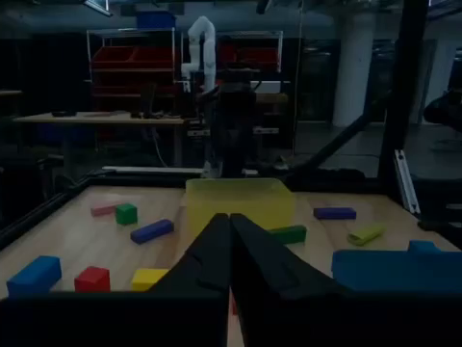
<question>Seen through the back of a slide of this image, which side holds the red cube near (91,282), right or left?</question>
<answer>Right</answer>
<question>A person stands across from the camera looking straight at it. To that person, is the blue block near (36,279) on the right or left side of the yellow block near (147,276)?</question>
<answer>Right</answer>
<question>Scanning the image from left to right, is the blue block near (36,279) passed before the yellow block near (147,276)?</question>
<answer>Yes</answer>
